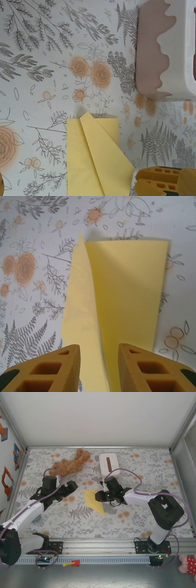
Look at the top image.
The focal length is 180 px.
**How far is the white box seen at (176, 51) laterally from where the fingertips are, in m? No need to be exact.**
right by 0.13 m

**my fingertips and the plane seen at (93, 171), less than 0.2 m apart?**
yes

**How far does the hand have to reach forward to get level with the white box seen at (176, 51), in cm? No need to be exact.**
22 cm

